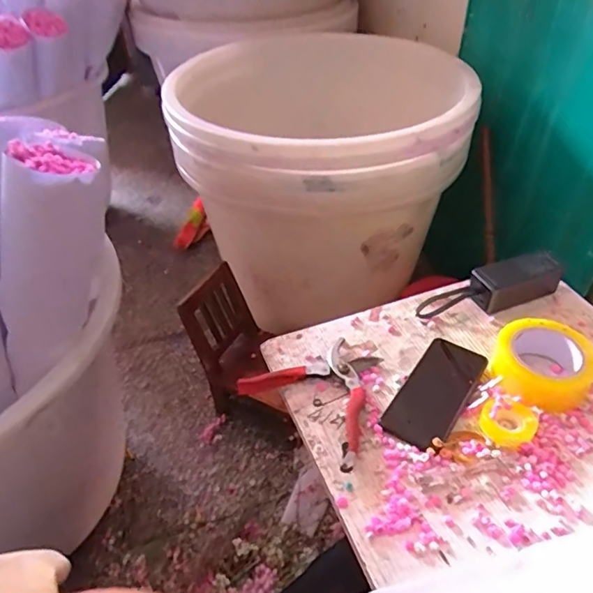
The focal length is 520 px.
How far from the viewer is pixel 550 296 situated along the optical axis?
2.568ft

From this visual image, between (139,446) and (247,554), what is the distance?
459 mm

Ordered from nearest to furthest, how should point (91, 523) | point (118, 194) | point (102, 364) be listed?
point (102, 364)
point (91, 523)
point (118, 194)

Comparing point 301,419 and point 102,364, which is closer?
point 301,419

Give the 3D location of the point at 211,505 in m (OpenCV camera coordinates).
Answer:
(-0.196, 0.480, 1.189)

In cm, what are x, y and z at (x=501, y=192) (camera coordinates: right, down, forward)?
(53.4, -27.1, 134.6)

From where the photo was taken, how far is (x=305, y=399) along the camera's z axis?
649mm

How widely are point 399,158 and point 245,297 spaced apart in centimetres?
56.3

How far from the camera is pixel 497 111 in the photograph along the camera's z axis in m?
1.348

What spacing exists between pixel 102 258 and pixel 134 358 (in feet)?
2.734

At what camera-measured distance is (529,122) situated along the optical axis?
4.032 ft

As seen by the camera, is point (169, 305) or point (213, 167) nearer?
point (213, 167)

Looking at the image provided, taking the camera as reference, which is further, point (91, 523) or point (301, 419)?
point (91, 523)

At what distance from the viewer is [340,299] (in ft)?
4.257

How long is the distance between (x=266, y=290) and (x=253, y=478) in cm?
46.3

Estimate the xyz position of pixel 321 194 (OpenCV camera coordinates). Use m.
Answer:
(0.051, -0.206, 1.046)

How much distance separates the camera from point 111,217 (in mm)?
2147

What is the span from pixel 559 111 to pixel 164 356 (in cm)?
122.5

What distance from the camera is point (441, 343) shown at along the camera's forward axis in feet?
2.312

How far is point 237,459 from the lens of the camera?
1.285 metres

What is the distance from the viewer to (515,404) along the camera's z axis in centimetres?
60.9

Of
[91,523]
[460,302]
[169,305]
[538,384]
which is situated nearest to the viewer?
[538,384]

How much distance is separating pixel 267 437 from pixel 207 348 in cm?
28.1
